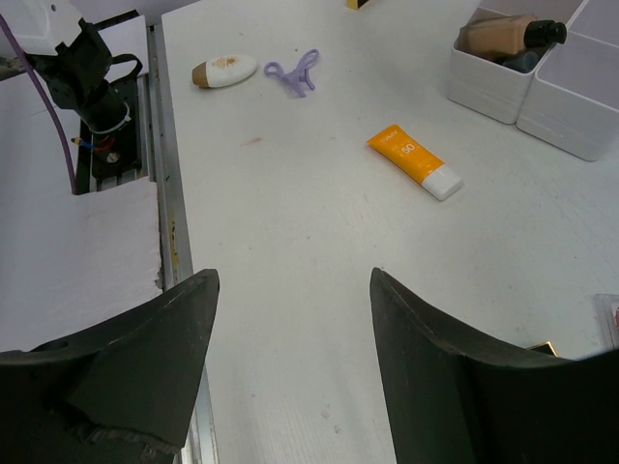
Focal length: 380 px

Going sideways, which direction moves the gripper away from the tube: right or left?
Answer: Left.
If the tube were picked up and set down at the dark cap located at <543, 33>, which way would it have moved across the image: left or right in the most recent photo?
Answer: Right.
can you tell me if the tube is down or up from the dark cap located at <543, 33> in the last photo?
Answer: Down.
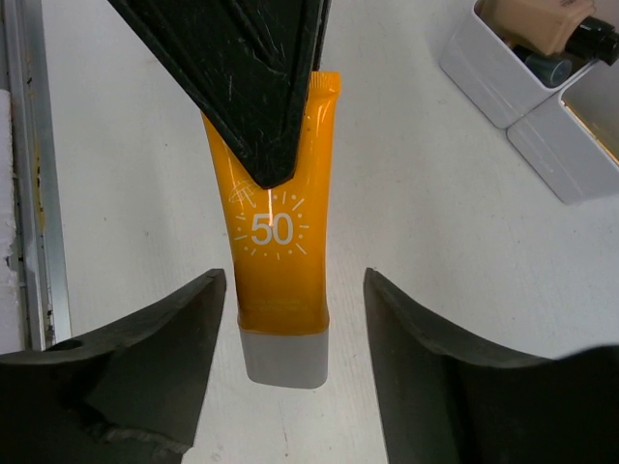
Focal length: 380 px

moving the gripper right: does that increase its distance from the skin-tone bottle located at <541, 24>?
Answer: No.
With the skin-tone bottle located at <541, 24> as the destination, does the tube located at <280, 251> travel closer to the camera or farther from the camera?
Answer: Farther.
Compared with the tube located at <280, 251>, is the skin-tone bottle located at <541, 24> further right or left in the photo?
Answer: Right.
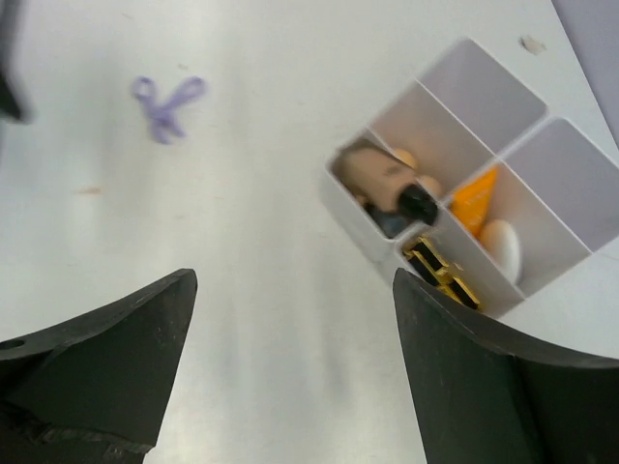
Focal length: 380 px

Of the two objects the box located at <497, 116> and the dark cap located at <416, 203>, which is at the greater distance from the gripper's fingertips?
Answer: The box.
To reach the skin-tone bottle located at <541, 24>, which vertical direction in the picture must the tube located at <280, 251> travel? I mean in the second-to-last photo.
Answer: Up.
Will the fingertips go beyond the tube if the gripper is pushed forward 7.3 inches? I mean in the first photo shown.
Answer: No.
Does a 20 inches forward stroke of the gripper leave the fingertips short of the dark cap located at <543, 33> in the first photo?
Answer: No.
